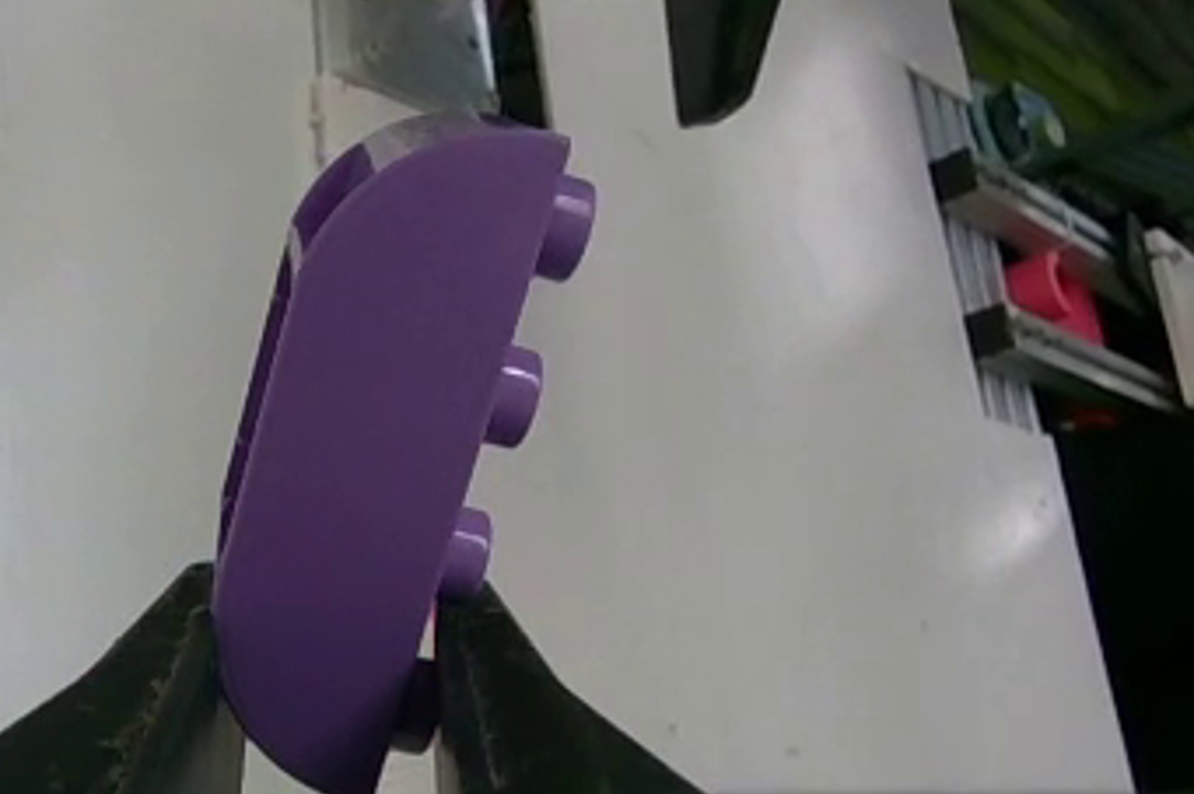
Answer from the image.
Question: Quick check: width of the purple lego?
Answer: 2.1 centimeters

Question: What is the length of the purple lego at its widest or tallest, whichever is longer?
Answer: 6.1 centimeters

